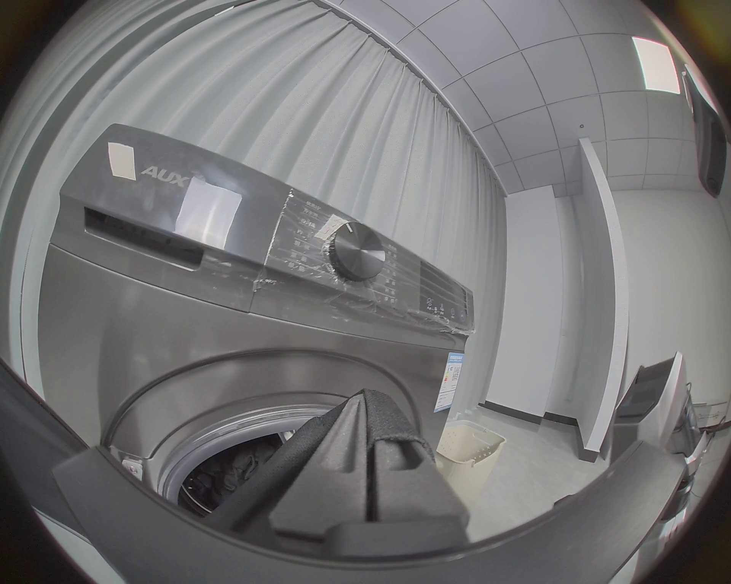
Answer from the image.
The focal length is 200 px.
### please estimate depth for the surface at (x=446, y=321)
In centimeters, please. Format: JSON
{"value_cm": 29.1}

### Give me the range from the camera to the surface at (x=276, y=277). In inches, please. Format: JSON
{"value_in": 6.1}

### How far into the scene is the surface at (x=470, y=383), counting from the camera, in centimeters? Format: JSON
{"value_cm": 170.6}

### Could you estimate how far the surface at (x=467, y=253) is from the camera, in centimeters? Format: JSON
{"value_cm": 149.4}

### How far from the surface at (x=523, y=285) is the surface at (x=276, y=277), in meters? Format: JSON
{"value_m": 2.698}

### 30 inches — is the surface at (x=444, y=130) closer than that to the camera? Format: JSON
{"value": false}

